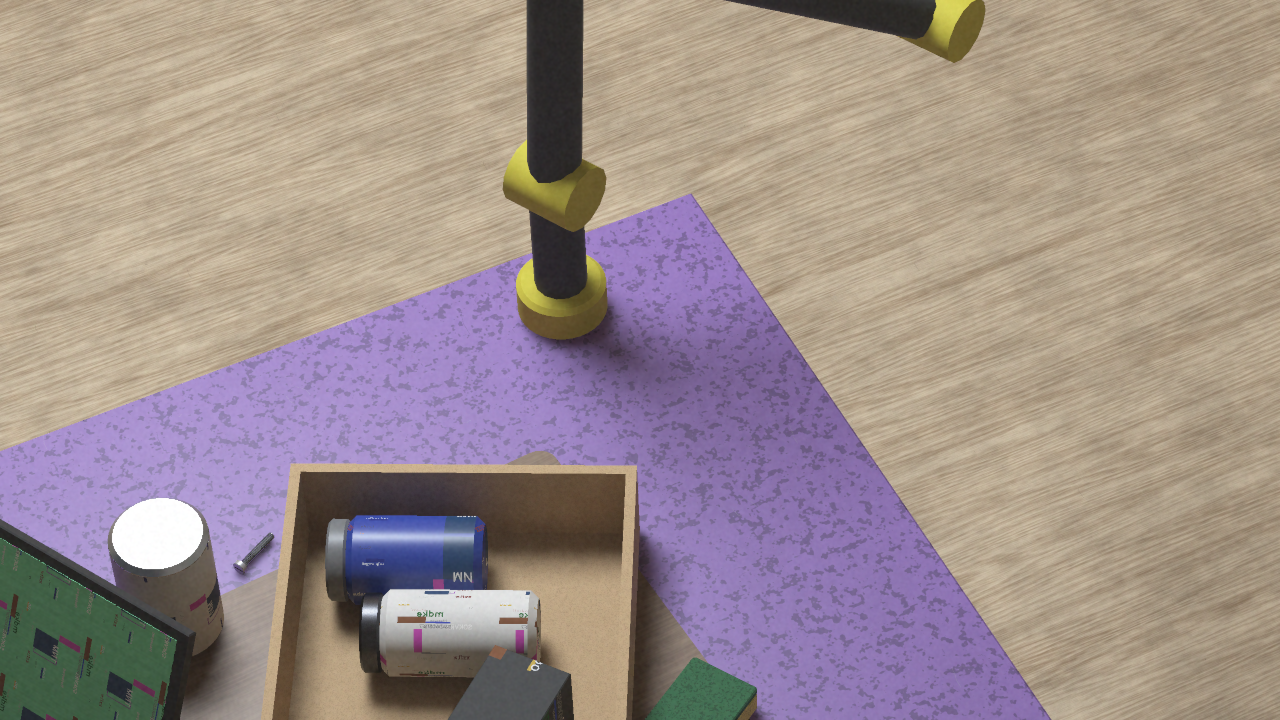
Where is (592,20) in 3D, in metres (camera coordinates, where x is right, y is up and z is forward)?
(-0.052, 0.373, 4.316)

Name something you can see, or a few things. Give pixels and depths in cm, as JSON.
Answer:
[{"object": "can", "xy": [169, 564], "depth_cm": 284.6}]

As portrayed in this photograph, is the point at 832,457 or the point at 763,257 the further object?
the point at 763,257

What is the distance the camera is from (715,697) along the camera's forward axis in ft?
9.381

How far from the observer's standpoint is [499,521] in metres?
2.982

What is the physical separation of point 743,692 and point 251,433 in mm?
470

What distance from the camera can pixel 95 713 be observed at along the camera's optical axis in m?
2.773

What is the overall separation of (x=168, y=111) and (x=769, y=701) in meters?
1.573

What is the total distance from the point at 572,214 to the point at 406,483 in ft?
0.812

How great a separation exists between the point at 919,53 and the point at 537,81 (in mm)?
1389

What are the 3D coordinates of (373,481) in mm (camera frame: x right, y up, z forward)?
(-200, -91, 2951)

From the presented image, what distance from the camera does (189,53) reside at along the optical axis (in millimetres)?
4301

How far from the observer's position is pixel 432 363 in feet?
10.208

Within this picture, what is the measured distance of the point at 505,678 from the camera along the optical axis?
9.218ft

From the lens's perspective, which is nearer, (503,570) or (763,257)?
(503,570)

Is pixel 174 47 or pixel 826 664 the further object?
pixel 174 47

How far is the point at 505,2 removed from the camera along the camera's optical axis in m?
4.339

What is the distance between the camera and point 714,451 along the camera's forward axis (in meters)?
3.044
